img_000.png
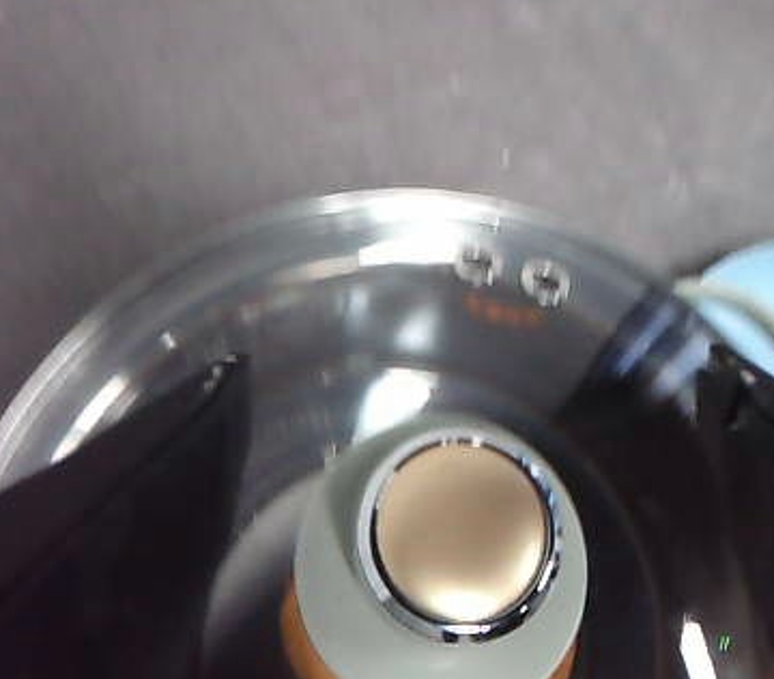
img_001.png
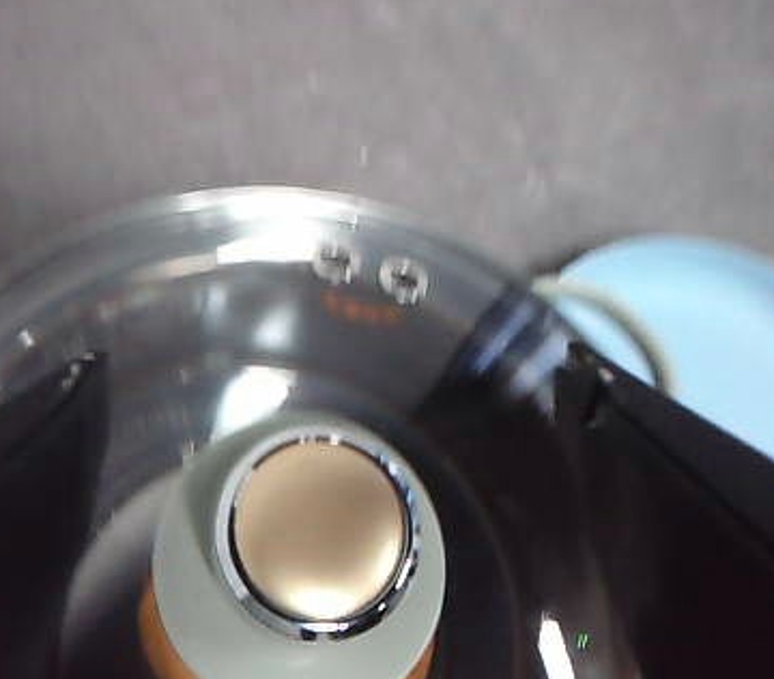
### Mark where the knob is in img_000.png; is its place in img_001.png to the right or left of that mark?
left

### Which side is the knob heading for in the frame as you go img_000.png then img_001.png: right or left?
left

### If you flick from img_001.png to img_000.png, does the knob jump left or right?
right

